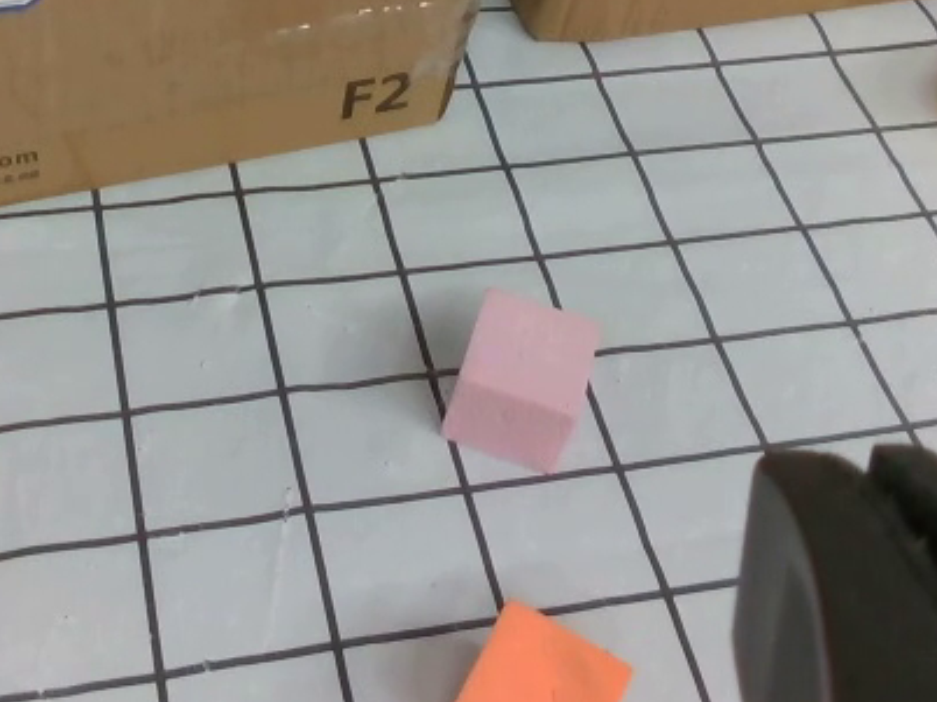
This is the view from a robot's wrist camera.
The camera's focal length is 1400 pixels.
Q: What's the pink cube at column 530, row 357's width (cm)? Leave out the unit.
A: 3.4
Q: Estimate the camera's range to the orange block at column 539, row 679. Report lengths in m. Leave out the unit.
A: 0.340
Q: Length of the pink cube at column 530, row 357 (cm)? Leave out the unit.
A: 4.8
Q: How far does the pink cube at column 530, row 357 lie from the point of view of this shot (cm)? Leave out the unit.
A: 40.0
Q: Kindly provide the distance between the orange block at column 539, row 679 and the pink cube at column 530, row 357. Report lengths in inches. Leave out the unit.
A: 3.7
